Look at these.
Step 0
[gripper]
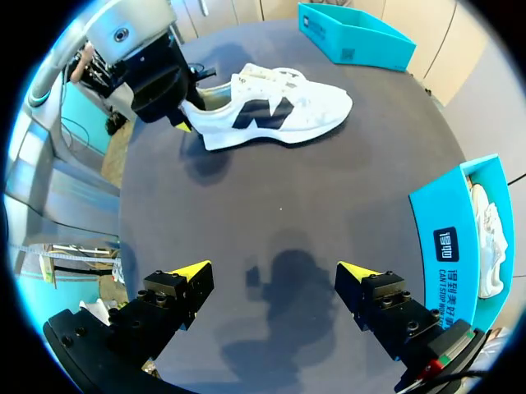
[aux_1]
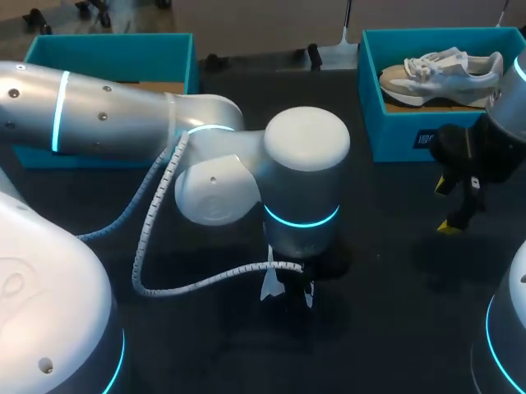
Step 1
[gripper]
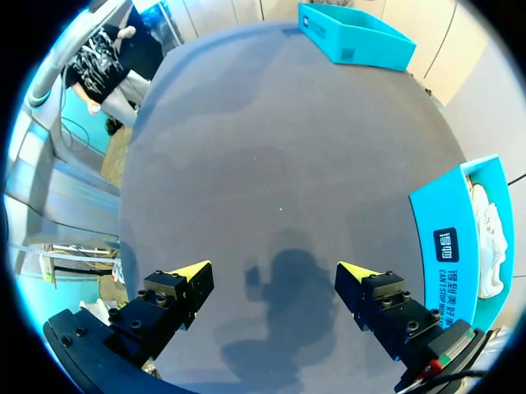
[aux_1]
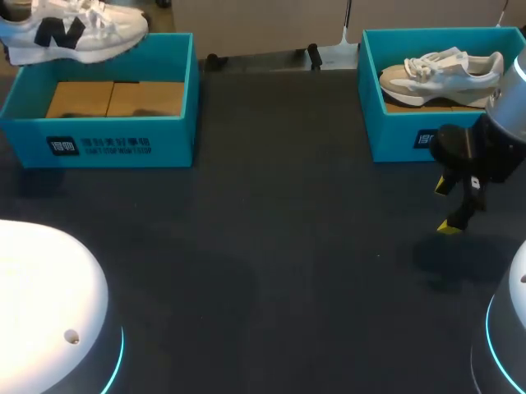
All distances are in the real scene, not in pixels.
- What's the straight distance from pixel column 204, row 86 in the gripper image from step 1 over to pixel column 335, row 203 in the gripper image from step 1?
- 0.455 metres
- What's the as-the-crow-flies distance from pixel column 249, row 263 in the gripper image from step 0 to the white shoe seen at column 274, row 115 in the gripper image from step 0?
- 0.243 metres
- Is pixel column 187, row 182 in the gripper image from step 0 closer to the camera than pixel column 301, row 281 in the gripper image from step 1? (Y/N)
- N
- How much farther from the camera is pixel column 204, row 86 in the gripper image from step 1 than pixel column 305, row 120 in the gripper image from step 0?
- 0.101 metres
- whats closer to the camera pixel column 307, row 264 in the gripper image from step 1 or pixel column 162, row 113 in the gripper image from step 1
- Pixel column 307, row 264 in the gripper image from step 1
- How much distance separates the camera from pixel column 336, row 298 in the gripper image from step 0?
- 0.231 metres
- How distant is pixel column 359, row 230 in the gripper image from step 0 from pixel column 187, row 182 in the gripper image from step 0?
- 0.321 metres
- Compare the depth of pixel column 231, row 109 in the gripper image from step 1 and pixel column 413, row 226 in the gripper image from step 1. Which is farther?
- Pixel column 231, row 109 in the gripper image from step 1
